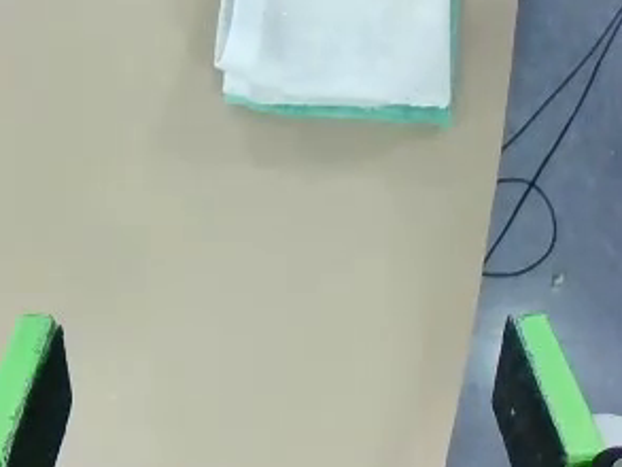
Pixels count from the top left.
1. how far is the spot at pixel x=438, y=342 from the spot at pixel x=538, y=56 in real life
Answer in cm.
Around 102.7 cm, point to point.
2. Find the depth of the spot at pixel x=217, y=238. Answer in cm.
That's 59.8 cm.
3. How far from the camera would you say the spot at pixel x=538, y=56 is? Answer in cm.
146.5 cm or so.
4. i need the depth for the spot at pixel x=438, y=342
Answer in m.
It's 0.605 m away.
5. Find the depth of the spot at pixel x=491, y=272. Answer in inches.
59.3 in or so.
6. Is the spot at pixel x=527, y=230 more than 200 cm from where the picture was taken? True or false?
False
